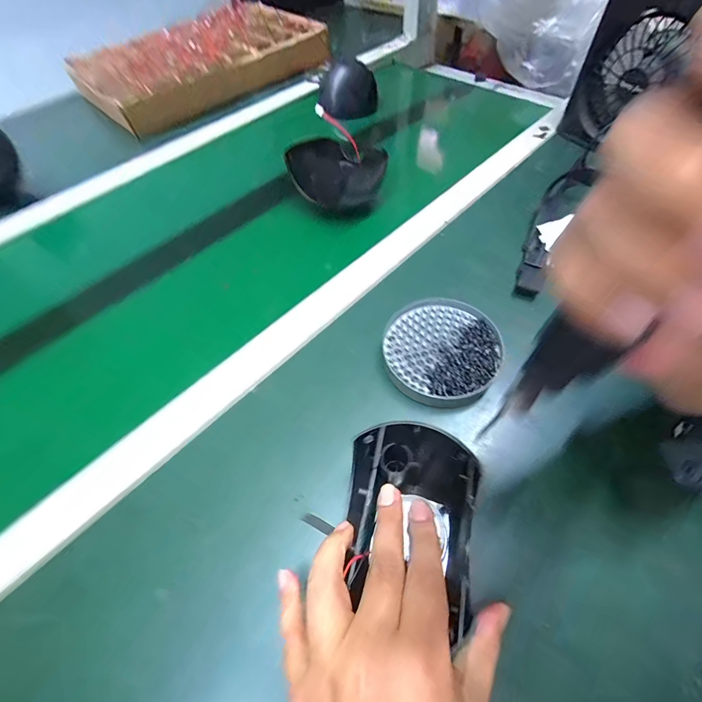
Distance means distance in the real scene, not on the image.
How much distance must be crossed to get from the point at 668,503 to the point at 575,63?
0.818m

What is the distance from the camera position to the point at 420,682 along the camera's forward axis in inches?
5.50

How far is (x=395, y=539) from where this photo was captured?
20.2cm

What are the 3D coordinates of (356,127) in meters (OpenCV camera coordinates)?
(0.016, -0.427, 0.692)

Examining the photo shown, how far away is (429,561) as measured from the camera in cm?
19.0

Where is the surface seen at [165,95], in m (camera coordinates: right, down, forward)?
(-0.309, -0.428, 0.628)

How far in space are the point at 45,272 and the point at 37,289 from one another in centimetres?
3.4

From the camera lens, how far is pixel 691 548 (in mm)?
229

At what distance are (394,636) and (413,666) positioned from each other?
0.014 metres

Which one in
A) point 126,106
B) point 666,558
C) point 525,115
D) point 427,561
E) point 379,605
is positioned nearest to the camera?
point 379,605

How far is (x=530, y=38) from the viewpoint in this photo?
716mm

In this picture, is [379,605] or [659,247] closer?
[659,247]

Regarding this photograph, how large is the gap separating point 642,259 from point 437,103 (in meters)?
0.964

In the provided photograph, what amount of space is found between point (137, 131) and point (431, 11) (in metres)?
0.722

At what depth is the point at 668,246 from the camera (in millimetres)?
98

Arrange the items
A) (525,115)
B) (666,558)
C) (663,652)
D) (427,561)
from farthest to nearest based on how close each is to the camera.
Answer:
(525,115)
(666,558)
(663,652)
(427,561)

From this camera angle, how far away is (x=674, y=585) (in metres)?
0.226

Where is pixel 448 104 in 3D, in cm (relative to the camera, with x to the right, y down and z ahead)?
(24.1, -58.5, 85.0)

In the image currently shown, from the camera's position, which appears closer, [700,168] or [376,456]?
[700,168]

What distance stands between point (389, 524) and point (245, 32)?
0.961 meters

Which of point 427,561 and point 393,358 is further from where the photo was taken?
point 393,358

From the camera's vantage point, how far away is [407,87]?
866mm

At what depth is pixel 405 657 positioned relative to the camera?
14.6cm
